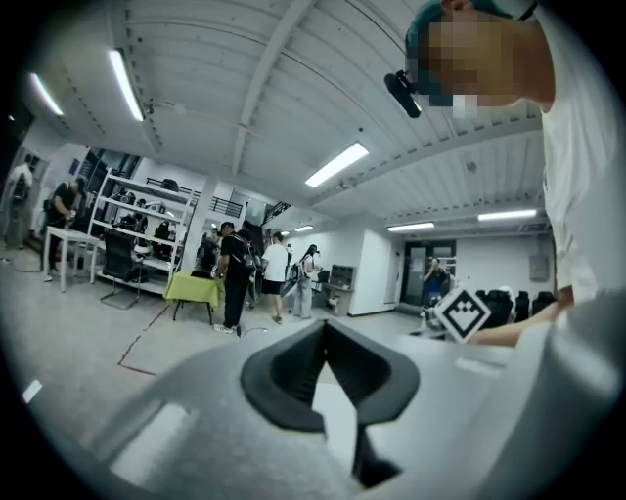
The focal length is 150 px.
[request] quick q: the spot at (411, 144) farther from cam than the spot at (371, 203)?
[reply] no
[request] Is the camera more than 8 meters away from the spot at (357, 292)?
[reply] no
[request] How far away does the spot at (284, 260) sit from the point where this was shot? Give it in meters.
[reply] 2.63
[request] Tell me how far into the scene the spot at (183, 266) sits, measured from the camera. Give it in meters.
[reply] 2.24
[request] So how far away from us is the spot at (421, 208) in this picture? Give it in meters.
[reply] 3.07
[request] Is the gap between the camera and the spot at (399, 236) smaller than 4 meters?
[reply] no
